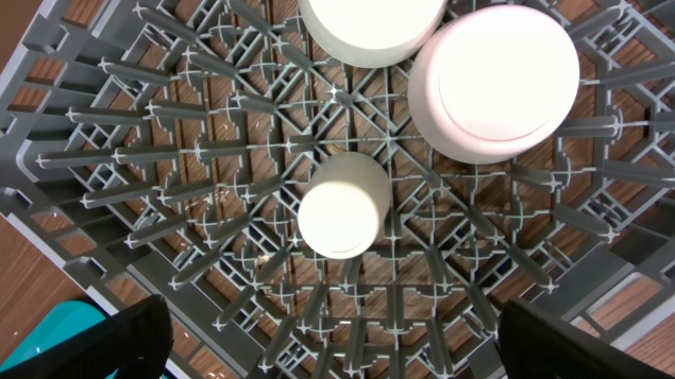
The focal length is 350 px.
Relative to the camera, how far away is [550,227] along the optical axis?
31.8 centimetres

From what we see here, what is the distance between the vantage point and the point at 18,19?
352 millimetres

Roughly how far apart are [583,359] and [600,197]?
1.014 feet

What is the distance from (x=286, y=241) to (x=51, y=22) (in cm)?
27.1

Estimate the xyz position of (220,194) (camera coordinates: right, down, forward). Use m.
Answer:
(-0.126, 0.006, 0.370)

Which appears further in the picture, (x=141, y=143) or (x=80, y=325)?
(x=80, y=325)

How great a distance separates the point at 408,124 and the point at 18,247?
1.619ft

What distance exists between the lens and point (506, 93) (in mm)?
226

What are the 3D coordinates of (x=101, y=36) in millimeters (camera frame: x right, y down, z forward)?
(-213, -138, 306)

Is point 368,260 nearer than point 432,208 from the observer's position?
No

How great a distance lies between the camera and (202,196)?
0.371 metres

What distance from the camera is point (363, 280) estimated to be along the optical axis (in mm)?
360

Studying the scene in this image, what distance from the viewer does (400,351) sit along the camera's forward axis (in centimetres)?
35.3

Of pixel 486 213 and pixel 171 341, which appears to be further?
pixel 486 213

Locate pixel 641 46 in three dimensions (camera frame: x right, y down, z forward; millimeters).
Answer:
(257, -121, 291)

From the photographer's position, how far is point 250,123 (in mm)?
350

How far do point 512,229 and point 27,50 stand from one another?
0.433m

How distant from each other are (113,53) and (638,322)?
49.5 cm

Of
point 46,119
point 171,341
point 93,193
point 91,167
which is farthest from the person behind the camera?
point 91,167

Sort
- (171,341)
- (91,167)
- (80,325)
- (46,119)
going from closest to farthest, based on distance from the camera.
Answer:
(171,341)
(46,119)
(91,167)
(80,325)

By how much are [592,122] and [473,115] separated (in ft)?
0.295

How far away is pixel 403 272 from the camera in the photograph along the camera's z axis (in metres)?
0.349

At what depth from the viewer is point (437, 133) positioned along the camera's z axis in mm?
254
